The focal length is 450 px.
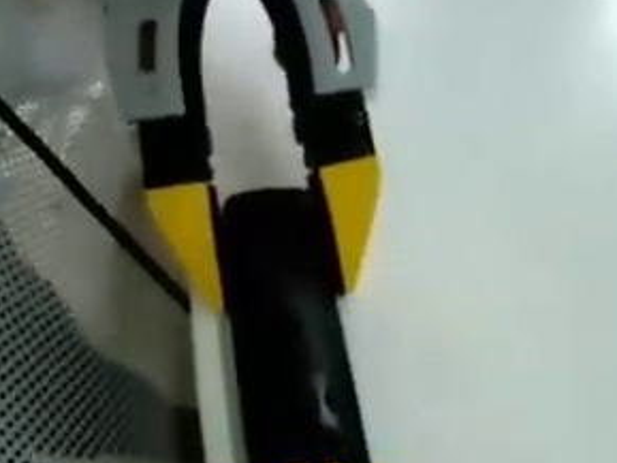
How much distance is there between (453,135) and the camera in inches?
8.23

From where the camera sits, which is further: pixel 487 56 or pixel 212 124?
pixel 487 56

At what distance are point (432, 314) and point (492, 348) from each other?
26 mm

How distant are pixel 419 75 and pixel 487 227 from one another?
0.101 m

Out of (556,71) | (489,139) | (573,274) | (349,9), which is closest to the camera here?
(349,9)

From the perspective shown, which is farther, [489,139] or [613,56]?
[613,56]

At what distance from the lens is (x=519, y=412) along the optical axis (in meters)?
0.138

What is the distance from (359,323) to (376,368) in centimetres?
1.8

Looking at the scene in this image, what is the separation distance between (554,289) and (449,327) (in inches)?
2.00

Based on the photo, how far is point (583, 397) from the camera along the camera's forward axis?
0.455 feet

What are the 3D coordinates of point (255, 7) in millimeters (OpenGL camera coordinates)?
(-35, 150, -275)

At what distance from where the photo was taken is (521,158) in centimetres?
20.2

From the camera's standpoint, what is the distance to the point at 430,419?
0.138 m

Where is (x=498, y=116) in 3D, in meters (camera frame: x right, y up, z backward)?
(0.100, 0.061, -0.218)

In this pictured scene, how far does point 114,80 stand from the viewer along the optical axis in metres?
0.126

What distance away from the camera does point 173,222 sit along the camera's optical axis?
0.138 m

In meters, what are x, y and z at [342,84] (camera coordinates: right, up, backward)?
(0.011, 0.046, -0.136)

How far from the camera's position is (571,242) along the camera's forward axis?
0.176 meters

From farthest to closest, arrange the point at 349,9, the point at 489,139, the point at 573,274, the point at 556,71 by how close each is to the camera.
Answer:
the point at 556,71 > the point at 489,139 > the point at 573,274 > the point at 349,9

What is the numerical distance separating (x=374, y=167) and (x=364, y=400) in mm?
77

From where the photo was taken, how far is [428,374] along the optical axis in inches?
5.78

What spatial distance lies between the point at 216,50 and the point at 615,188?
0.234 m

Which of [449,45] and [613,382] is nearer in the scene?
[613,382]
